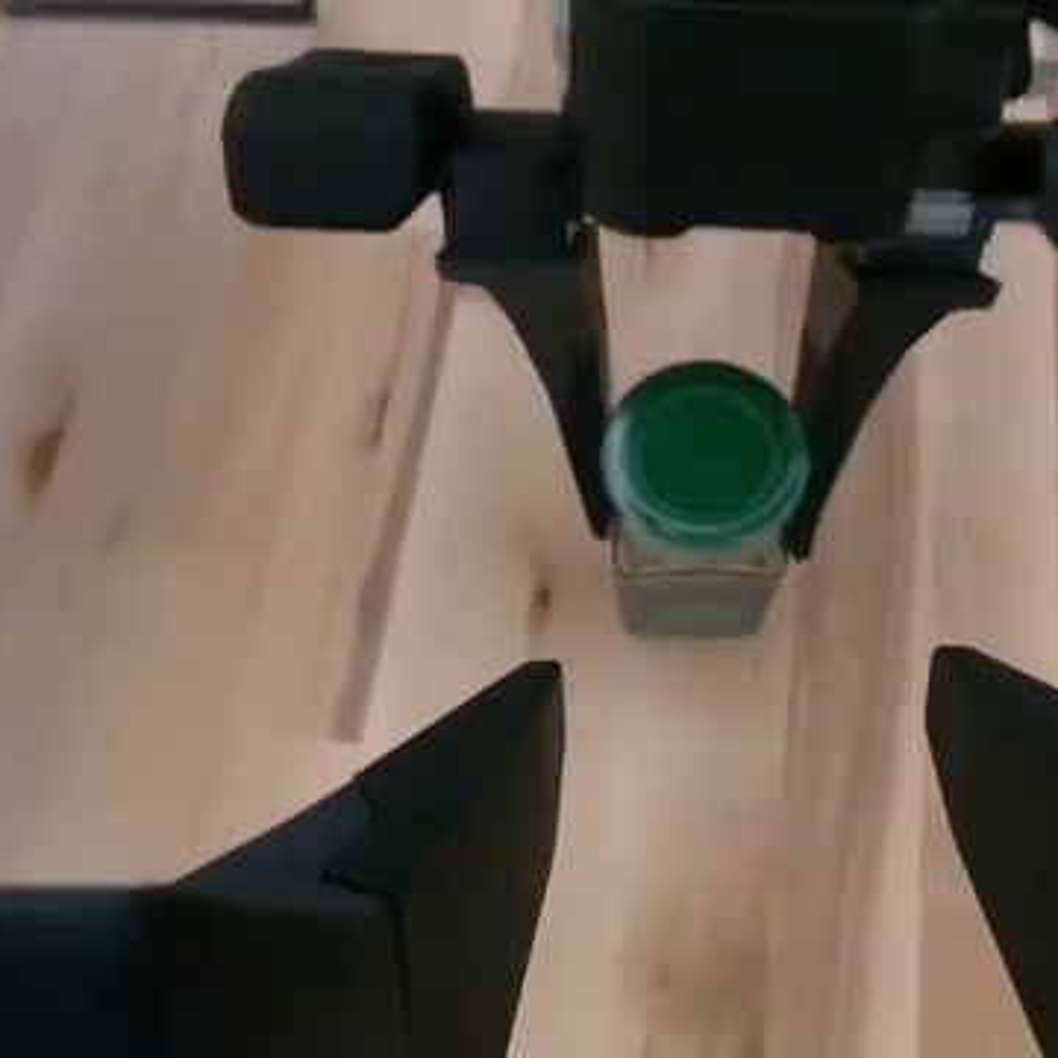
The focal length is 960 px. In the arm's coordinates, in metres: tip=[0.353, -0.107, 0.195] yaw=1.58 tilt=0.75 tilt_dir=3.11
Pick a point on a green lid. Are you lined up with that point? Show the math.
Green lid: at (700, 451)
Spot straight below the gripper: (667, 854)
Offset right in the image ≈ 0.003 m
Offset up in the image ≈ 0.073 m
Image right, in the arm's axes = (cos(yaw), sin(yaw)) = (cos(1.58), sin(1.58)) = (-0.009, 1.000)
Image up, in the arm's axes = (-sin(yaw), cos(yaw)) = (-1.000, -0.009)
Move = offset right × image right + offset up × image up = 0.003 × (-0.009, 1.000) + 0.073 × (-1.000, -0.009) = (-0.073, 0.002) m
Target = tip + move = (0.353, -0.107) + (-0.073, 0.002) = (0.280, -0.105) m
Length of the move = √((-0.073)² + 0.002²) = 0.073 m
Lined up (within 0.02 m)? 0.073 ≥ 0.02, so no
